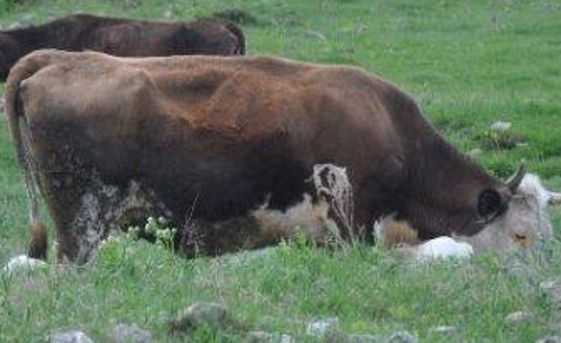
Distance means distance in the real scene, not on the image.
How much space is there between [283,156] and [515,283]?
503 centimetres

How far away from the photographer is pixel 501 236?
26.7m

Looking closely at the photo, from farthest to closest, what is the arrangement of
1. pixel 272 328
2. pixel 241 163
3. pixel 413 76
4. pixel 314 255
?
pixel 413 76 > pixel 241 163 > pixel 314 255 > pixel 272 328

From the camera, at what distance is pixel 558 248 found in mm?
25054

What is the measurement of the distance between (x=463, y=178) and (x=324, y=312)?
8289mm

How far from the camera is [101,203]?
24.2 m

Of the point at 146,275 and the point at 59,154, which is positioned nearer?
the point at 146,275

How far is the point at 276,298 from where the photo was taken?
1862 cm

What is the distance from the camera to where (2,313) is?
53.8 ft

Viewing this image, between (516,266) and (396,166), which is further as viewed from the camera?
(396,166)

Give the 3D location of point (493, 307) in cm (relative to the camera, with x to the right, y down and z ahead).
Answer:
(109, 69, 1881)

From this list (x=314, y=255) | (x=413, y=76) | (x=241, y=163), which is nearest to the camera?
(x=314, y=255)

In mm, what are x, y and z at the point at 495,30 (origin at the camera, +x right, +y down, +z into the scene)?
(3662, -2394, 62856)

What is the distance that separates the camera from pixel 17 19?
5960 centimetres

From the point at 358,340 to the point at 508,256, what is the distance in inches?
243

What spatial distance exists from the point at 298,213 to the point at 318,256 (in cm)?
442

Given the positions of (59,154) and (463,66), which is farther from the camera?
(463,66)

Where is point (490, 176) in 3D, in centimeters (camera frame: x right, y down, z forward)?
(154, 4, 2708)

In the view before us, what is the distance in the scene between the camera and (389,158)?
25398mm

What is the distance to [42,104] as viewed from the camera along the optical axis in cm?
2422

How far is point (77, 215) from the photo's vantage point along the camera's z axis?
2427 cm

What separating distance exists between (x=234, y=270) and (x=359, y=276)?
72cm

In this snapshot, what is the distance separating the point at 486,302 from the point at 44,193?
6.28 metres
